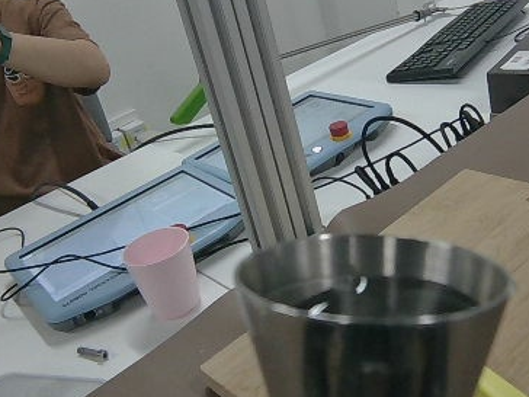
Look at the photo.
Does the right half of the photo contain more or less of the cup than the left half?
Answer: less
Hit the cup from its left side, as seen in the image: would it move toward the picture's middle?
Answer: yes
